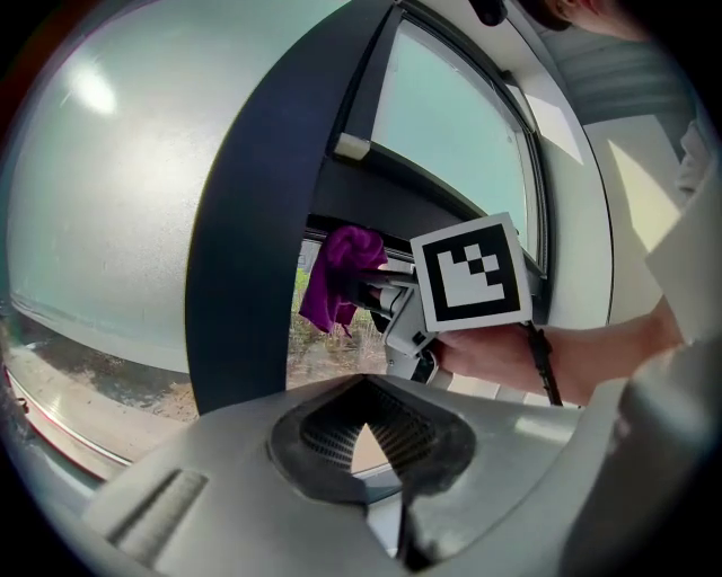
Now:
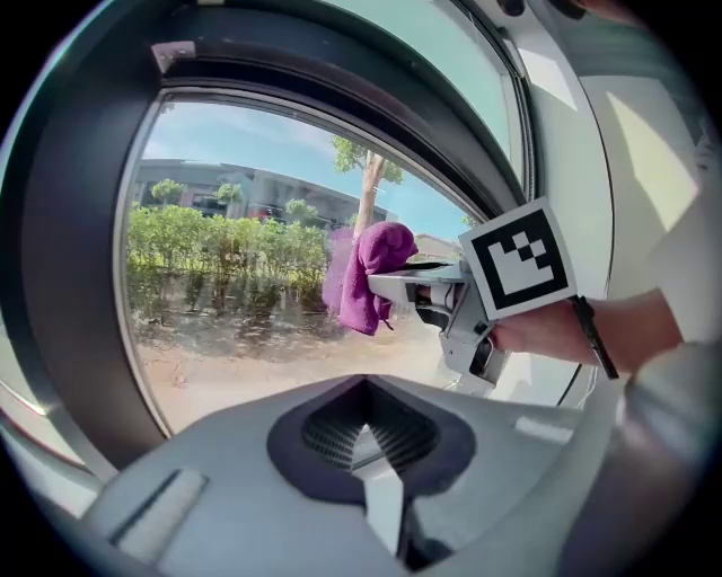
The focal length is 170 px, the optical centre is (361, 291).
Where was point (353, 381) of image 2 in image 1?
on the gripper
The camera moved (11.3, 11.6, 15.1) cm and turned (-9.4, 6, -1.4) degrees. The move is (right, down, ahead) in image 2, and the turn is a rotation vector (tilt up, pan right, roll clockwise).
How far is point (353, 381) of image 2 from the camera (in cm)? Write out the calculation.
Same point in image 1: it moves with the camera, so can't triangulate
Depth by eye ≈ 9.6 cm
